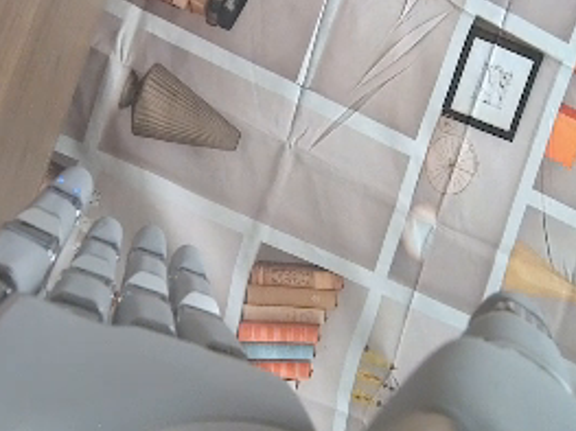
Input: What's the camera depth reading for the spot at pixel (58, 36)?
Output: about 369 millimeters
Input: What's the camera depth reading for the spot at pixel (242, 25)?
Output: about 538 millimeters
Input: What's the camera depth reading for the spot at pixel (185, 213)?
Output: about 522 millimeters
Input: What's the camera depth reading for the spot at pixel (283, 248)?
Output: about 555 millimeters
